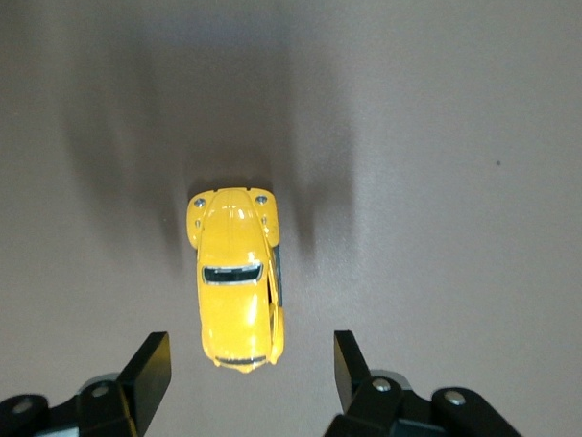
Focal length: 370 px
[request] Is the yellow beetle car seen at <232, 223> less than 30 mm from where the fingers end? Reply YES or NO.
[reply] NO
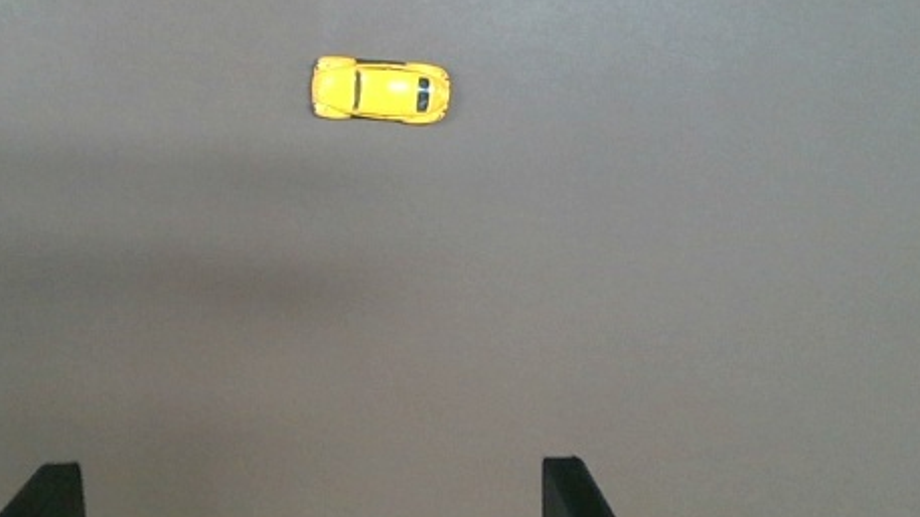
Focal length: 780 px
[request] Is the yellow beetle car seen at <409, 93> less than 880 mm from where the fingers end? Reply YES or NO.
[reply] YES
